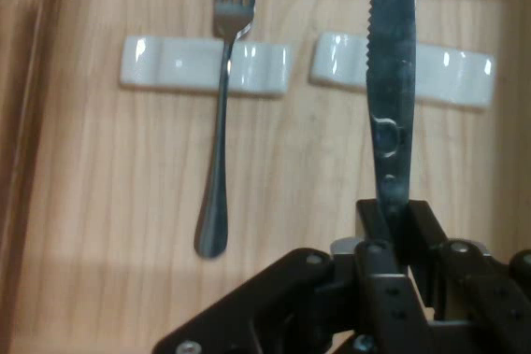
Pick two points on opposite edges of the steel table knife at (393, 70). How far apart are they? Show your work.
Physical size ≈ 1.5 cm
Edge pixels: (366, 70), (415, 70)
Size in pixels = 415 − 366 = 49 px
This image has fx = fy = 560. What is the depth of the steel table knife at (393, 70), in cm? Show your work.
Depth = focal length × physical size / size in pixels = 560 × 1.5 / 49 = 17.1 cm
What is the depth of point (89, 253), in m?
0.38
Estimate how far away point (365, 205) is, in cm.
17.8
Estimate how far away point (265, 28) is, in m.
0.39
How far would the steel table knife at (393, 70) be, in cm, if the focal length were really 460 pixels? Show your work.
Depth = focal length × physical size / size in pixels = 460 × 1.5 / 49 = 14.1 cm
